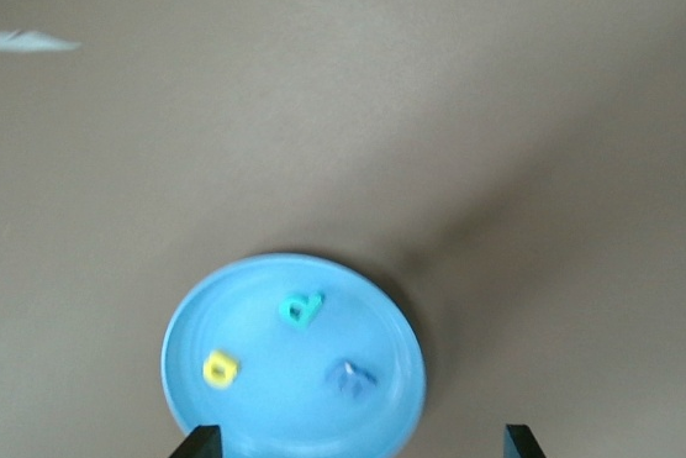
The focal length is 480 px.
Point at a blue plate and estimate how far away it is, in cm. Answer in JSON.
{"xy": [288, 353], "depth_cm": 38.0}
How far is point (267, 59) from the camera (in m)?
0.326
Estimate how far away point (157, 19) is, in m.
0.318
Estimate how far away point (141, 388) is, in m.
0.393
